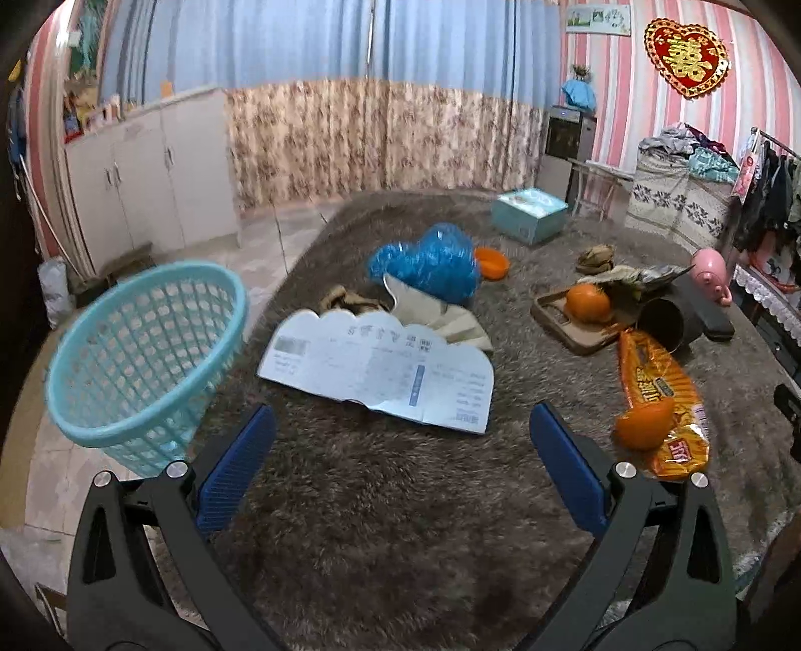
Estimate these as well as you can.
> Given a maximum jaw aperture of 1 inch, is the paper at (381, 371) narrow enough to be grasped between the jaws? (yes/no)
no
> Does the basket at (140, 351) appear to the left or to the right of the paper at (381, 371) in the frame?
left
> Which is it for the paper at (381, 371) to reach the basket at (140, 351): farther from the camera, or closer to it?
farther
